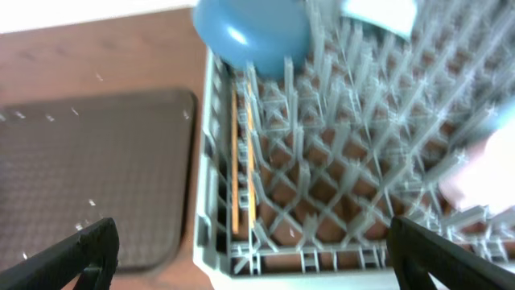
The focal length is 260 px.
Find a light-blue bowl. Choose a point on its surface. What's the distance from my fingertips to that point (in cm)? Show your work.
Where the fingertips would meet: at (254, 239), depth ≈ 9.5 cm
Light-blue bowl: at (254, 31), depth ≈ 35.9 cm
Ahead = object depth − fingertip depth = 35.9 − 9.5 = 26.4 cm
Right of the fingertips ≈ 0.0 cm
Down from the fingertips ≈ -18.9 cm
Straight-line distance = √(ahead² + right² + down²) = √(26.4² + 0.0² + (-18.9)²) = 32.5 cm
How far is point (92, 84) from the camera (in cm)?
50.8
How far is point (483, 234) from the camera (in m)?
0.294
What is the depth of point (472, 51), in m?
0.423
